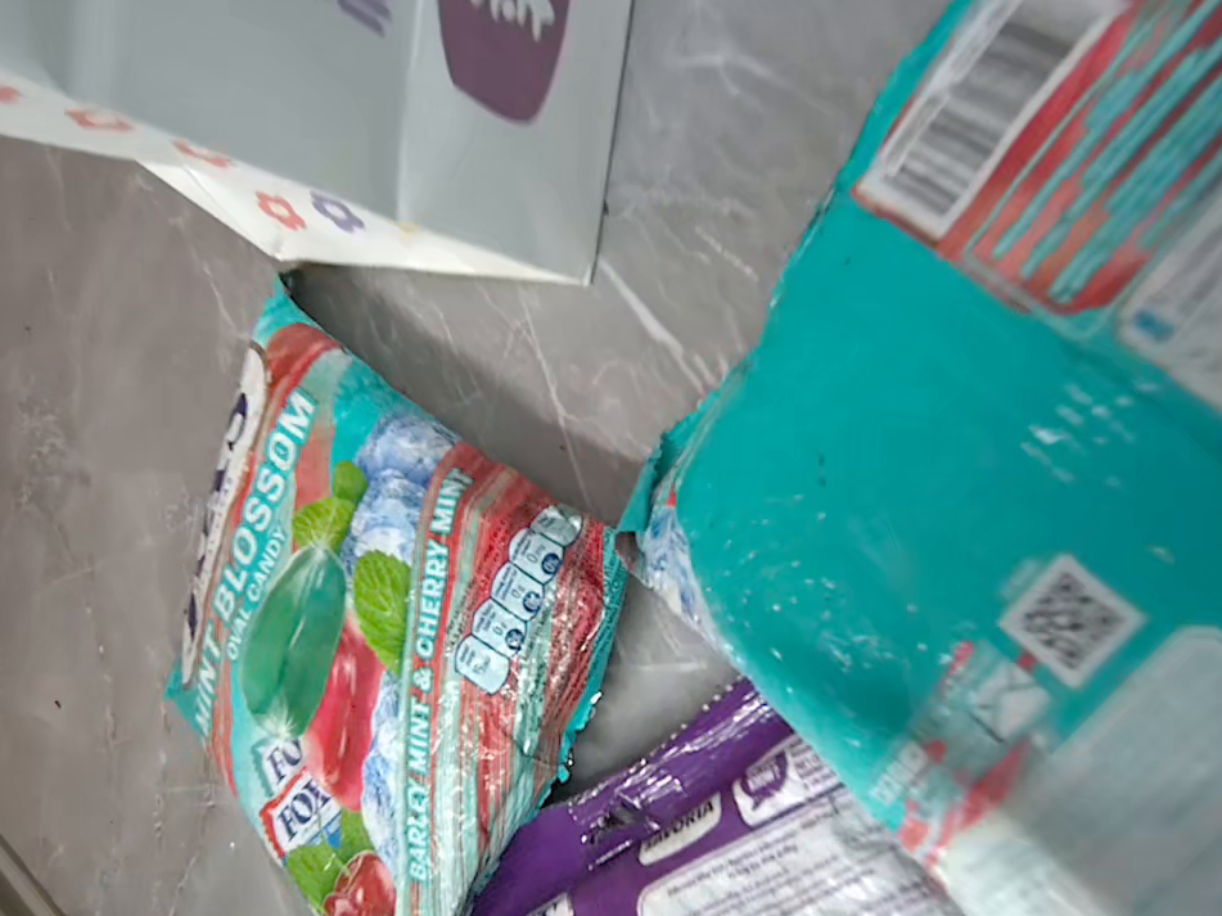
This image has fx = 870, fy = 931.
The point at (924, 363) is 35 millimeters above the work surface.
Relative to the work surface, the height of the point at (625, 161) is 0 millimeters.
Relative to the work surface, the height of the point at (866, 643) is 35 millimeters.
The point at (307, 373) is 28 millimeters above the work surface.
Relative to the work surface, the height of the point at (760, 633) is 32 millimeters.
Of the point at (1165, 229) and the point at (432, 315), the point at (1165, 229) is higher.
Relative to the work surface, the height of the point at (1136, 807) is 34 millimeters.
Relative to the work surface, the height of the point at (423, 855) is 28 millimeters.
